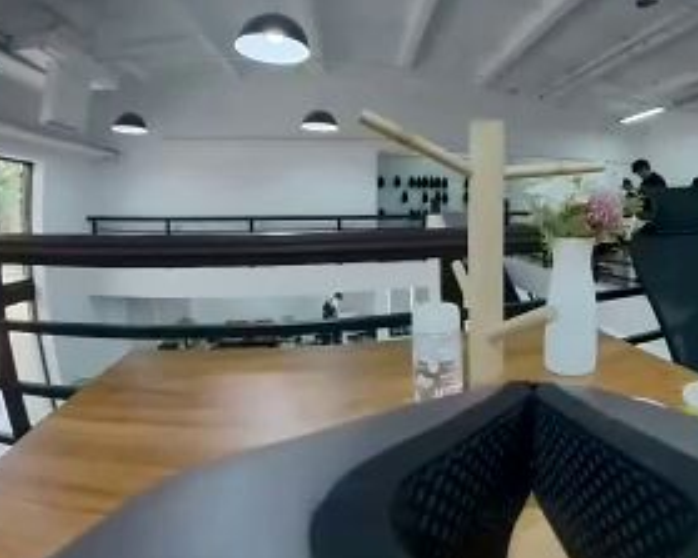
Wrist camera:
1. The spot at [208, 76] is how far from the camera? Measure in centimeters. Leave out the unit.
621.2
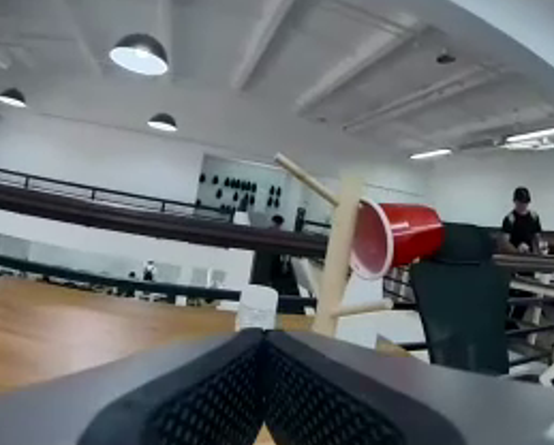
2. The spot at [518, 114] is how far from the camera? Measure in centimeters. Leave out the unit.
471.6
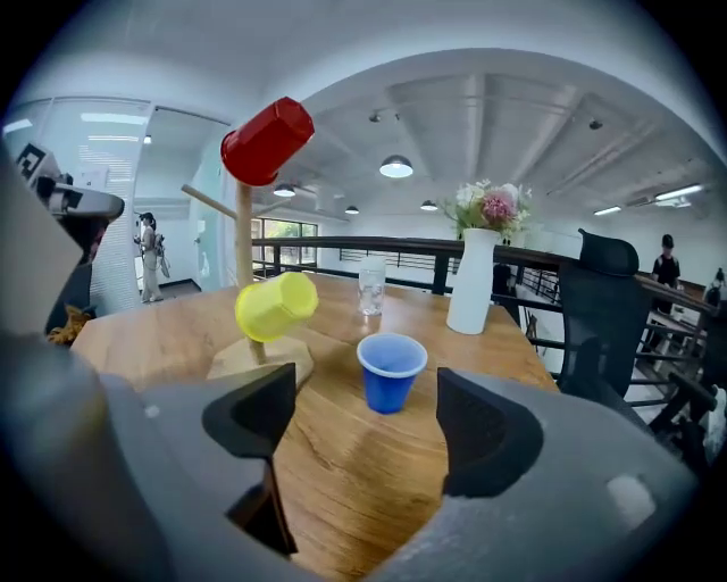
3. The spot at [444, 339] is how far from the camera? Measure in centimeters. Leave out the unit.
33.3
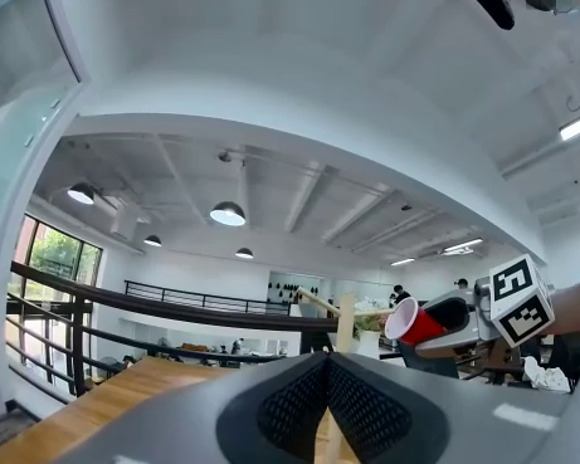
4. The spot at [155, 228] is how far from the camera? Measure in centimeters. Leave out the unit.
616.0
